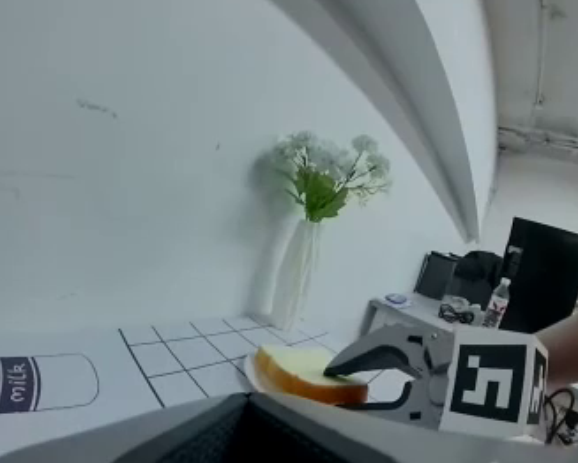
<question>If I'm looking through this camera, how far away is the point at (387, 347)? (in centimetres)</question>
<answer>24.4 centimetres</answer>
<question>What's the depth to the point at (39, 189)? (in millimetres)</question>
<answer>218 millimetres</answer>
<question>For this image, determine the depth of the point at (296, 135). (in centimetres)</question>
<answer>43.7 centimetres</answer>
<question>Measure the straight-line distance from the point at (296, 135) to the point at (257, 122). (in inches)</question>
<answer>2.6 inches</answer>
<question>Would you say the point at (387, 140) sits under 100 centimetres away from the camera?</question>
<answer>yes</answer>
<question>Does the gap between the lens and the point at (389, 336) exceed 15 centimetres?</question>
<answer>yes</answer>
